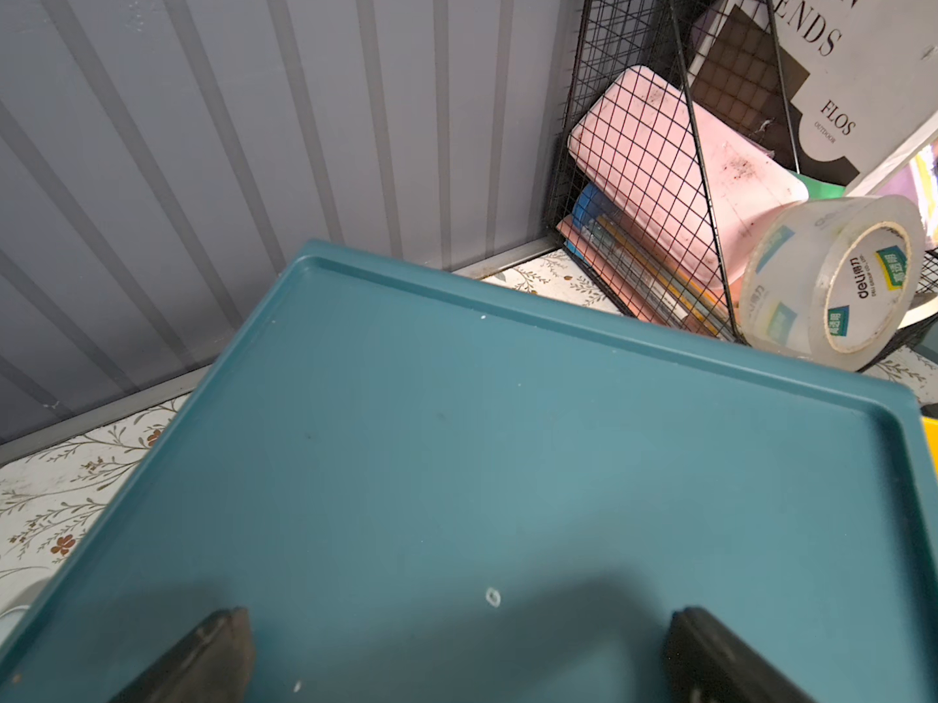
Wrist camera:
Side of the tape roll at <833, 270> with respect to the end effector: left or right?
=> Hmm, right.
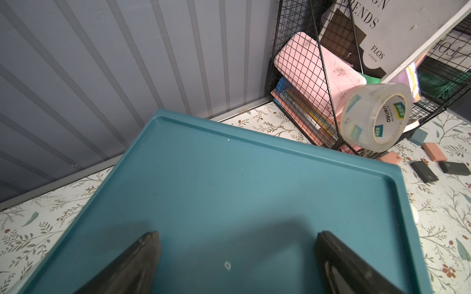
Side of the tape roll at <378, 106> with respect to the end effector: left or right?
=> Hmm, right.
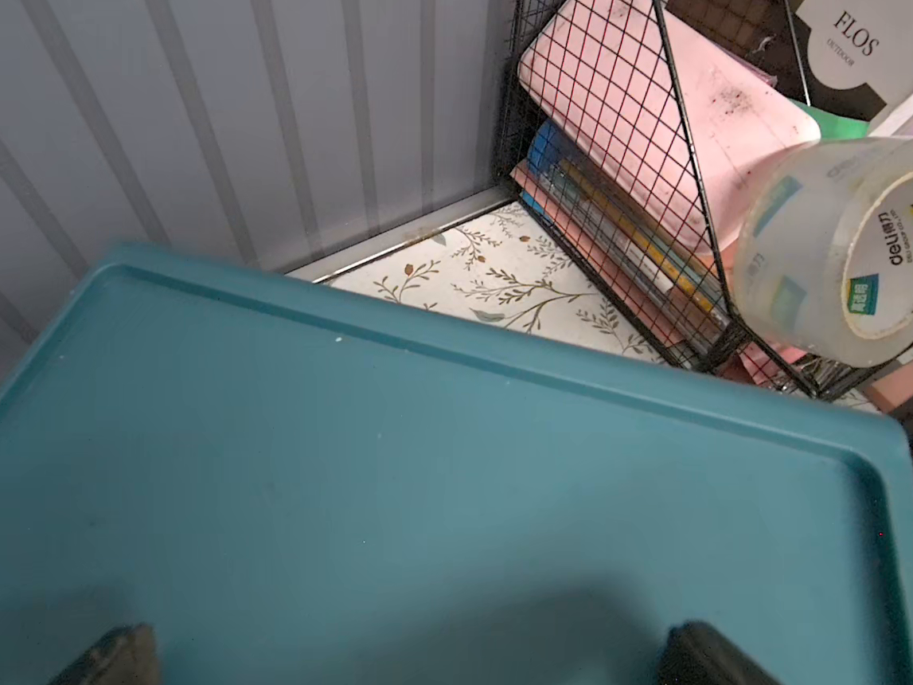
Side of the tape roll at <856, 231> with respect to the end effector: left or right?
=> Hmm, right.
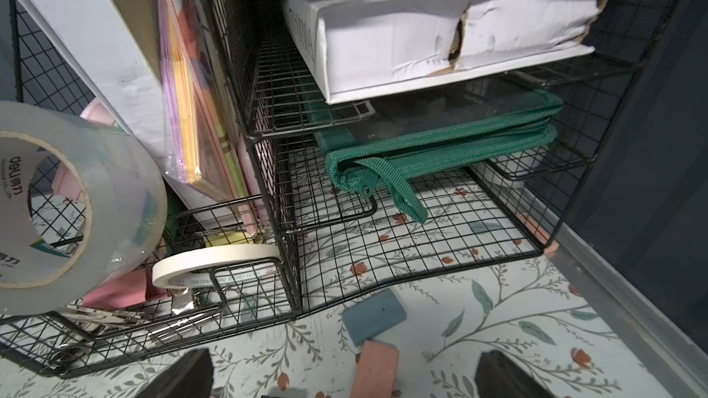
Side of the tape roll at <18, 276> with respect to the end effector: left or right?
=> Hmm, left.
